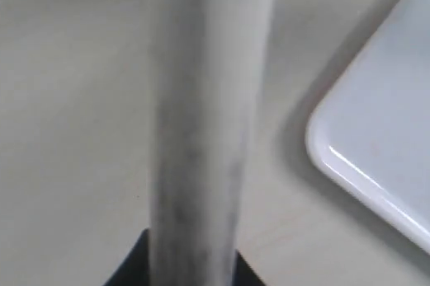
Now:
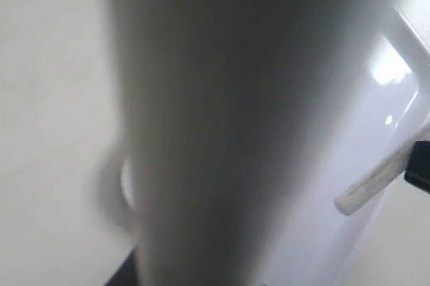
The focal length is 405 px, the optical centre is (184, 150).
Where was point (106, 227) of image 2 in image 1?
[285, 174]
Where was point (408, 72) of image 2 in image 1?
out of view
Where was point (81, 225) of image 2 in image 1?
[263, 171]
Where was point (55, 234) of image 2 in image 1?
[242, 178]
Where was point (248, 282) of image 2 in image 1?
on the gripper
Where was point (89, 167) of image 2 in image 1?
[271, 121]
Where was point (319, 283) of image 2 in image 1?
out of view
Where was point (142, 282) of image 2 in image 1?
on the gripper
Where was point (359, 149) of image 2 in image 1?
out of view
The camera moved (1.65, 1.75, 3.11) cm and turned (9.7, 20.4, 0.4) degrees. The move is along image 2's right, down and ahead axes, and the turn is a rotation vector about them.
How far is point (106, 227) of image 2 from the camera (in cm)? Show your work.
In image 1: (285, 174)
Lens distortion: small
Without the rotation = (285, 174) rotated by (-9.7, -20.4, -0.4) degrees = (139, 243)
Disparity in x = 139 − 106 = 33 px
Pixels from centre = 139 − 184 = -45 px
Depth = (focal length × move right − pixels from centre × move ahead) / disparity = (405 × 1.65 − (-45) × 3.11) / 33 = (668.25 − (-139.95)) / 33 = 808.2 / 33 = 24.5 cm
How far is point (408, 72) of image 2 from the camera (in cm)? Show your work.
In image 1: out of view, so can't triangulate
Estimated depth ≈ 35.6 cm
